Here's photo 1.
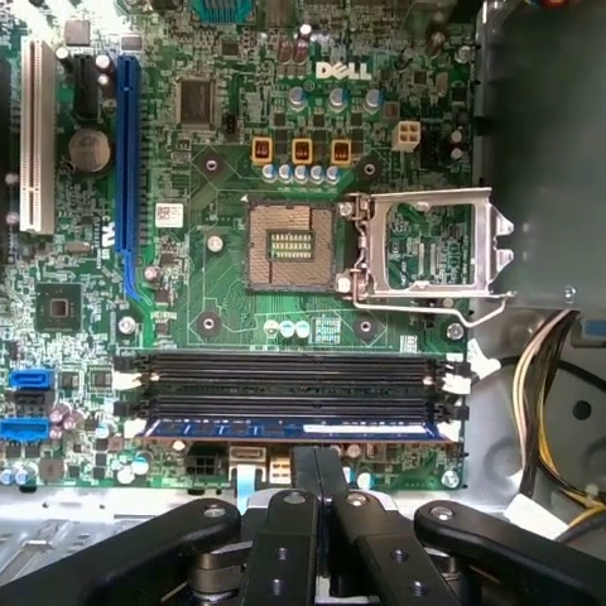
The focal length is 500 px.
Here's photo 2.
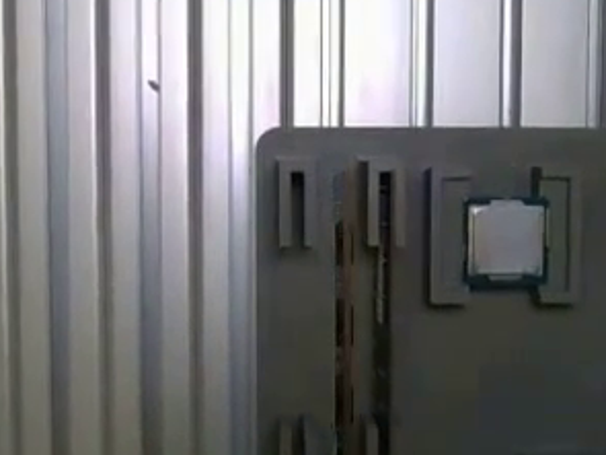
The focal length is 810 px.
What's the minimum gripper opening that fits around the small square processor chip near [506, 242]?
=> 0.034m
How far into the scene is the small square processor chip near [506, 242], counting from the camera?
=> 0.340m
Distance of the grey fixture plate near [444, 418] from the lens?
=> 0.356m
